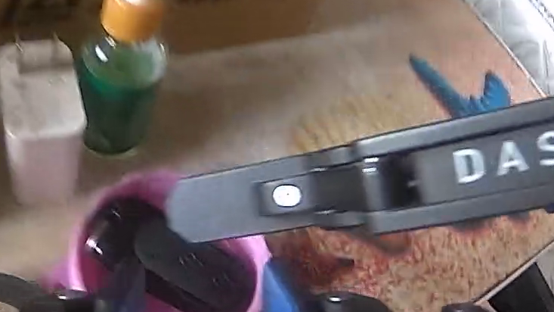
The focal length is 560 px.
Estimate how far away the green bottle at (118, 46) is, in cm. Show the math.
Physical size ≈ 3.1 cm
Endpoints: (82, 46), (165, 46)
Apparent size = 165 - 82 = 83 px
Distance from the camera = focal length * physical size / apparent size = 560 * 3.1 / 83 = 20.9 cm
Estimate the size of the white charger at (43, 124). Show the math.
Physical size ≈ 6.4 cm
Endpoints: (33, 40), (54, 202)
Apparent size = sqrt((54 - 33)^2 + (202 - 40)^2) = 163 px
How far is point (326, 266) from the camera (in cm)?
24.1
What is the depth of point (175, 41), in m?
0.275
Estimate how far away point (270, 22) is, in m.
0.295
